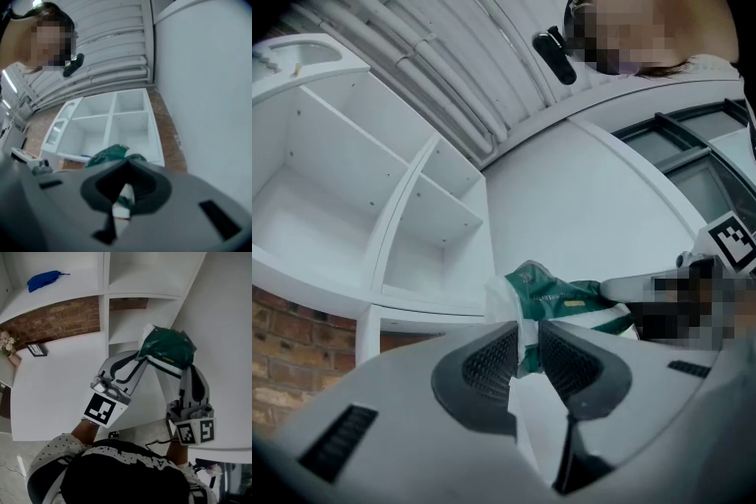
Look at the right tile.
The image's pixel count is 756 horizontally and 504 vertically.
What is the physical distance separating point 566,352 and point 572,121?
1584 mm

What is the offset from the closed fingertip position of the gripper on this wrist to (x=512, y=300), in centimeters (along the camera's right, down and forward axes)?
(-2.0, -1.5, 0.5)

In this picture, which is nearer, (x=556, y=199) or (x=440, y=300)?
(x=440, y=300)

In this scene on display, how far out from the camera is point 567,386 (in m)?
0.071

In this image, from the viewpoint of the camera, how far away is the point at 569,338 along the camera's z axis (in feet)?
0.243

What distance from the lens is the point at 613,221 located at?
0.558m

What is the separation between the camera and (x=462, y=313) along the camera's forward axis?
11.52 inches

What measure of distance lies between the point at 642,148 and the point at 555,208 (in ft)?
4.246

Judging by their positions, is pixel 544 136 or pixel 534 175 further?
pixel 544 136

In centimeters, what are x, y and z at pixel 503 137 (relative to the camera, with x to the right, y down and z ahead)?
(-3.2, -90.1, 100.6)

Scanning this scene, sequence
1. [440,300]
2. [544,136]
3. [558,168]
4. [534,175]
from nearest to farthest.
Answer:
[440,300] → [558,168] → [534,175] → [544,136]

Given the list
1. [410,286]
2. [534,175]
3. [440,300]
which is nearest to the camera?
[440,300]

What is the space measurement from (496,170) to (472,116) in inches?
22.00

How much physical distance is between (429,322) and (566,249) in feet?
2.037

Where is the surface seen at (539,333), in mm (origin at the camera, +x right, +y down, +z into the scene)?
(26, 64, 104)

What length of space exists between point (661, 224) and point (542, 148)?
3.433 feet

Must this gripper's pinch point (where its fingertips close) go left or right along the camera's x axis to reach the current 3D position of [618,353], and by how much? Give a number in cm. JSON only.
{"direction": "right", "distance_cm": 2.6}

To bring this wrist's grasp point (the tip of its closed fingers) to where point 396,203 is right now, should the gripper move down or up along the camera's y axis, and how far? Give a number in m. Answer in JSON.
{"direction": "up", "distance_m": 0.144}

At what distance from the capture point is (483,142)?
40.30 inches

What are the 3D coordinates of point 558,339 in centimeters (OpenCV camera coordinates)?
(3.3, 5.7, 8.2)

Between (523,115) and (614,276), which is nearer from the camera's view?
(614,276)

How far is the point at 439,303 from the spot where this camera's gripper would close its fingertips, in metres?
0.216

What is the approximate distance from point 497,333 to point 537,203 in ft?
2.899

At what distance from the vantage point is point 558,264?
0.668 meters

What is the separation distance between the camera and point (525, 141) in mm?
1242

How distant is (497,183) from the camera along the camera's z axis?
1.209 meters

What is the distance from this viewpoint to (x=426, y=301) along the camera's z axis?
0.244m
